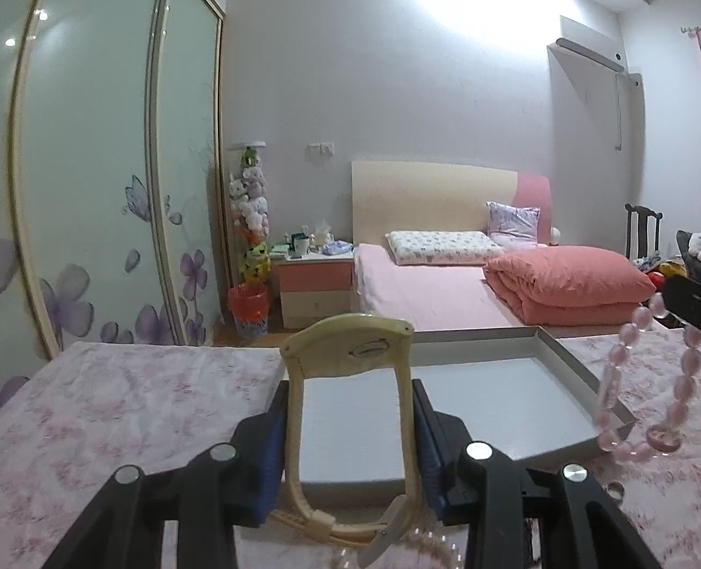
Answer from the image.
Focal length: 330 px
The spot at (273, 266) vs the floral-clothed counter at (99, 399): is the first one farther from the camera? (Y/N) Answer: Y
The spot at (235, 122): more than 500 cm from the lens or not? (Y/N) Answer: N
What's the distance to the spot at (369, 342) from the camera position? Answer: roughly 11 cm
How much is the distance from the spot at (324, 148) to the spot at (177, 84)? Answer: roughly 104 cm
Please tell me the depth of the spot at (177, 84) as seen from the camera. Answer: roughly 132 cm
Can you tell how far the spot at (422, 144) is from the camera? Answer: roughly 206 cm
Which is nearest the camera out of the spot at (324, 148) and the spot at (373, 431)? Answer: the spot at (373, 431)
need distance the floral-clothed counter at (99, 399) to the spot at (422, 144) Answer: roughly 221 cm
